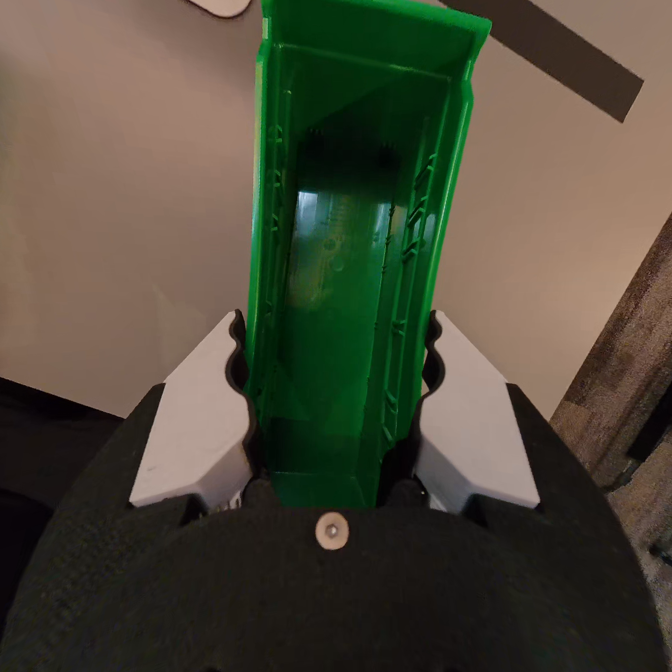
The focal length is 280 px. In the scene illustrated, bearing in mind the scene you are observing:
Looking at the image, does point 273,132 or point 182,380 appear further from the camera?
point 273,132

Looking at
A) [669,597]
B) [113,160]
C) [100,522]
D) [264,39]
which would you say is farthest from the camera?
[669,597]

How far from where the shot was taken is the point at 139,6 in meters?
0.279

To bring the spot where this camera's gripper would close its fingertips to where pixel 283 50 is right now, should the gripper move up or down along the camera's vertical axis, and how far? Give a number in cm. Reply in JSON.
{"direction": "up", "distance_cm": 13.2}

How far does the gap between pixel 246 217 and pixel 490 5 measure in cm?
34.4

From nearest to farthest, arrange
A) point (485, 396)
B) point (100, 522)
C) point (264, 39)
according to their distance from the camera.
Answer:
point (100, 522) < point (485, 396) < point (264, 39)

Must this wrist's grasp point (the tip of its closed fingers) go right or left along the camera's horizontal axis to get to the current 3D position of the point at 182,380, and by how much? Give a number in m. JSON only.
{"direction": "left", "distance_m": 0.047}

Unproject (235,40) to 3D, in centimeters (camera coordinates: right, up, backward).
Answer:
(-10.4, 30.4, -29.0)

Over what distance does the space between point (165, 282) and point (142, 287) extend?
26 mm

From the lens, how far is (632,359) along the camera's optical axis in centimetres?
114.6

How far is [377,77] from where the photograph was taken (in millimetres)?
157

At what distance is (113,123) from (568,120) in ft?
1.654

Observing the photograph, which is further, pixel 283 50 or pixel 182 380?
pixel 283 50

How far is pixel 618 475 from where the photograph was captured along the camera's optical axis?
1.260m

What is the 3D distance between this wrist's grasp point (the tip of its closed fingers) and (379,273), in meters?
0.080

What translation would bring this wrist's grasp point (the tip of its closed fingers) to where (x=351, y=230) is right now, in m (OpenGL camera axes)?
(0.012, 0.065, -0.061)

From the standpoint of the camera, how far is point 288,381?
0.220m

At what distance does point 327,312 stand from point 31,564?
18.4 cm

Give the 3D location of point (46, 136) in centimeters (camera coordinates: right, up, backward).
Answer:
(-30.1, 20.7, -29.3)

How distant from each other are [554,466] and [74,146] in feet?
1.510

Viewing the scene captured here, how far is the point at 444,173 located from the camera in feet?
0.453

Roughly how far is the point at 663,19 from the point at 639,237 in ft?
0.762

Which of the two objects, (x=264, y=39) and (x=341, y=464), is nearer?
(x=264, y=39)

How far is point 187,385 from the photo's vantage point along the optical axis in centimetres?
8.5

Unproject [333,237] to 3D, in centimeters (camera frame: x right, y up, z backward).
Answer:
(-0.2, 7.4, -21.3)

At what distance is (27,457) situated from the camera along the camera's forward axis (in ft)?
1.179

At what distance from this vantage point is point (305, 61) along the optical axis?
0.152 metres
